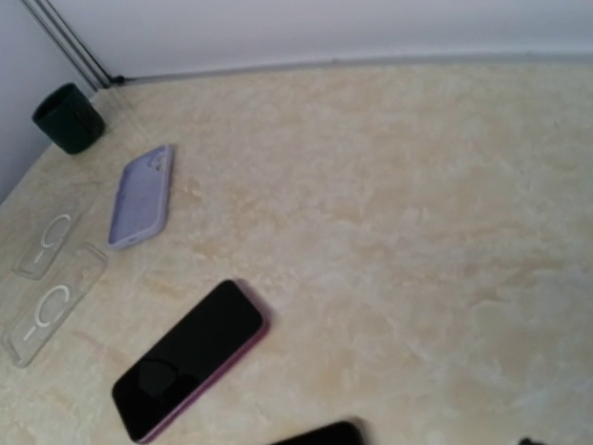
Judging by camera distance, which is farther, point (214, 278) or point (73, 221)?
point (73, 221)

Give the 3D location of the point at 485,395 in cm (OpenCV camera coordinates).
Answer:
(11.6, 10.6, 27.9)

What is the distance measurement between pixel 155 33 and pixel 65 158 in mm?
251

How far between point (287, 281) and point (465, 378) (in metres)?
0.167

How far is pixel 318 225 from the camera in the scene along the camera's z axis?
426 mm

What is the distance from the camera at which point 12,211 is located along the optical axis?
0.725m

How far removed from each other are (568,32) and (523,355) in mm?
338

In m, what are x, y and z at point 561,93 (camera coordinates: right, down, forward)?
(0.241, -0.117, 0.402)

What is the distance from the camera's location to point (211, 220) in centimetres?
49.1

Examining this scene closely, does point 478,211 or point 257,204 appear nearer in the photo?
point 478,211

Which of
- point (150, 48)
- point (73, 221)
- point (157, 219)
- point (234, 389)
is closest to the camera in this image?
point (234, 389)

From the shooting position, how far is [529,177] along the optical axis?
36.3 centimetres

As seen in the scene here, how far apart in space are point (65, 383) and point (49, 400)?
2.4 cm

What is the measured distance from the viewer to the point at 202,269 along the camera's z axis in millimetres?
452

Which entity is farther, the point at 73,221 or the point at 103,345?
the point at 73,221

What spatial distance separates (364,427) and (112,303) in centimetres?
29.7

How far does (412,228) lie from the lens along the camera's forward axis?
38.1cm

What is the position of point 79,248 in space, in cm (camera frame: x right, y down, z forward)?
(-26.5, 3.2, 56.5)

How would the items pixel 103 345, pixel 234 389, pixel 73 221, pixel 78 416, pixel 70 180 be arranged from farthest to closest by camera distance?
pixel 70 180 → pixel 73 221 → pixel 103 345 → pixel 78 416 → pixel 234 389

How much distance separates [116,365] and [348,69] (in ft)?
1.348

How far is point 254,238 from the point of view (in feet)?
1.475

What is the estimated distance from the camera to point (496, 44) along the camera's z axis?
48.5 centimetres

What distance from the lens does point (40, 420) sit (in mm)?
416
